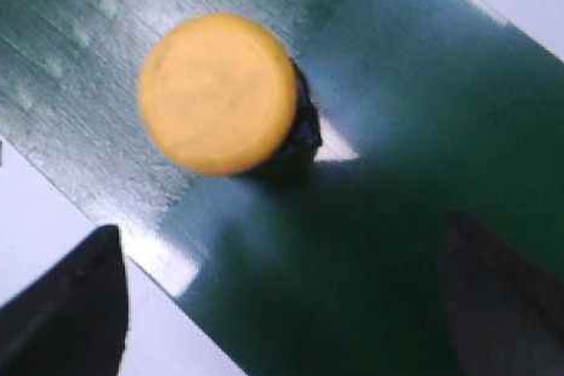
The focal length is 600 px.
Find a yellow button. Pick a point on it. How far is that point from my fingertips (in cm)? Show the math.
Where the fingertips would meet: at (289, 264), depth ≈ 11.7 cm
Yellow button: at (217, 78), depth ≈ 13.7 cm
Ahead = object depth - fingertip depth = 13.7 - 11.7 = 2.0 cm
Right of the fingertips ≈ -1.6 cm
Down from the fingertips ≈ -3.7 cm
Straight-line distance = sqrt(ahead^2 + right^2 + down^2) = sqrt(2.0^2 + (-1.6)^2 + (-3.7)^2) = 4.5 cm
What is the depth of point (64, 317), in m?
0.087
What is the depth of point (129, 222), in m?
0.207
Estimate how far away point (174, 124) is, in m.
0.137
